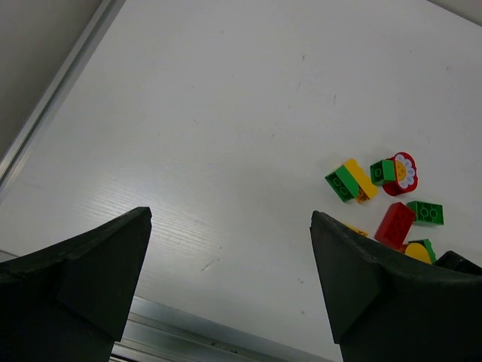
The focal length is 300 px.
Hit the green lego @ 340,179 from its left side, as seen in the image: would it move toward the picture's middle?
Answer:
No
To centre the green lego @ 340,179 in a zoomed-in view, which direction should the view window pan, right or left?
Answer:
Right
